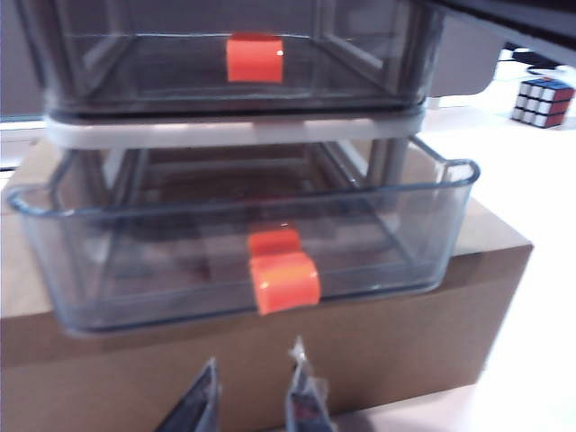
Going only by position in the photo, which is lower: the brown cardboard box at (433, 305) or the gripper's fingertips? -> the gripper's fingertips
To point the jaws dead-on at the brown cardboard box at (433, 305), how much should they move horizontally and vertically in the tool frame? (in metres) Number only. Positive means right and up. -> +0.068, -0.039
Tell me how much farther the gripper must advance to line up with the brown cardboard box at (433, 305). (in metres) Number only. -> 0.071
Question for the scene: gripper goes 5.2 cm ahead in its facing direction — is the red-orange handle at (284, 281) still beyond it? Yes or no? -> no
